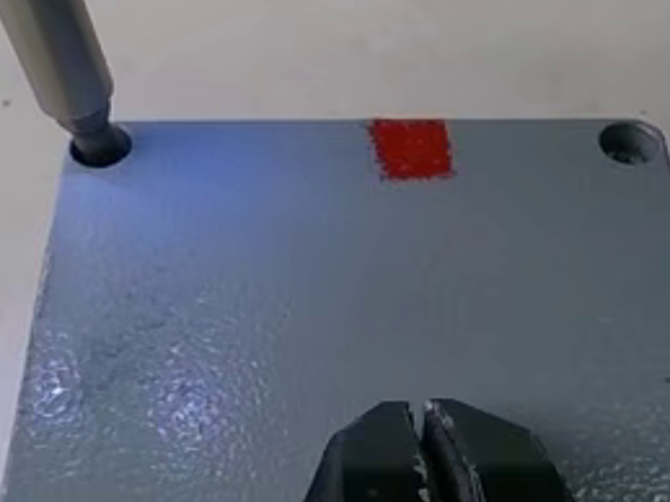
Camera-to-spot at pixel (143, 358) range?
A. 16.4 cm
B. 23.9 cm
C. 34.8 cm
D. 11.3 cm
D. 11.3 cm
From the camera's point of view, is the spot at pixel (259, 84) more than 10 cm away?
A. Yes
B. No
A. Yes
depth check: the spot at pixel (529, 373) beyond the spot at pixel (422, 6)?
A. No
B. Yes
A. No
